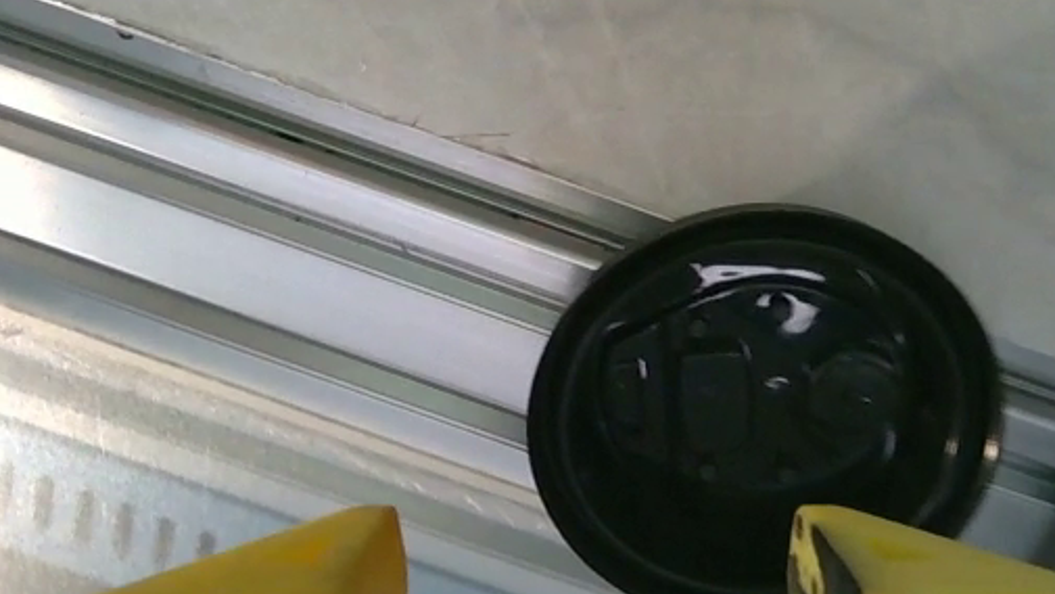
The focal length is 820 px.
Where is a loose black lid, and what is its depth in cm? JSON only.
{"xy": [761, 415], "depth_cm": 17.4}
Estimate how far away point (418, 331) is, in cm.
18.2
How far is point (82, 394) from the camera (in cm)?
19.8
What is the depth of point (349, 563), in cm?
7.6
